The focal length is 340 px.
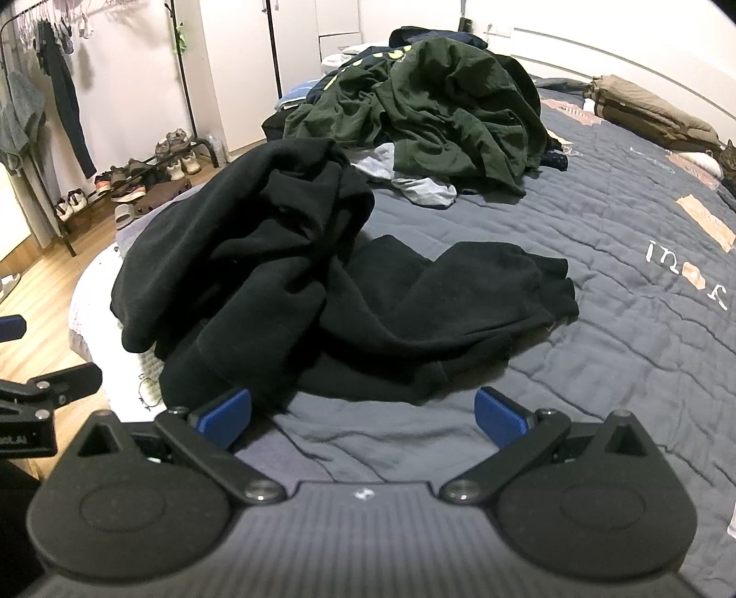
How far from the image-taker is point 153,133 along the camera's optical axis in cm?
165.0

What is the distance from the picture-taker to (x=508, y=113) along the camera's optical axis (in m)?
0.45

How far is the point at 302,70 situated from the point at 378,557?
233.2cm

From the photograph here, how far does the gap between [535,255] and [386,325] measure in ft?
0.72

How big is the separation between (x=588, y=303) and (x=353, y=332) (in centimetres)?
28.2

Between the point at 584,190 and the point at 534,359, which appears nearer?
the point at 534,359

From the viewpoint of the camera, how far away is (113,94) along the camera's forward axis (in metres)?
1.32

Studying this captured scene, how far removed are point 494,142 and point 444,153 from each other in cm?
8.0

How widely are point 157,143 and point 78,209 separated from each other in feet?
2.20

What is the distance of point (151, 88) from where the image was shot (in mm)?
1477

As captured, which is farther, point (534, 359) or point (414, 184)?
point (414, 184)

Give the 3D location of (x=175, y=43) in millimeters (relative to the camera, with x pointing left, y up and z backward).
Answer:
(1169, 1642, -1387)

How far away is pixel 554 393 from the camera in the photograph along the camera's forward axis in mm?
270

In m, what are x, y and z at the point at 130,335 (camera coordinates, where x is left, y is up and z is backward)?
(0.224, -0.026, -0.273)

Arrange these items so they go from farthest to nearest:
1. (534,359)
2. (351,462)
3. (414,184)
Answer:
1. (414,184)
2. (534,359)
3. (351,462)

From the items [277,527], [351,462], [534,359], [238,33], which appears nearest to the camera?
[277,527]

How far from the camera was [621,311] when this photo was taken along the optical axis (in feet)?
1.08

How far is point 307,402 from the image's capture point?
0.940ft

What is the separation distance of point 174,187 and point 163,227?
1573 mm

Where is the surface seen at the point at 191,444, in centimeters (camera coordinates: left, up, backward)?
(4.1, -3.3, -7.0)

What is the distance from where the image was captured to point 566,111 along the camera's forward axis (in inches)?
38.18

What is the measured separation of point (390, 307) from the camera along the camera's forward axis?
11.76 inches
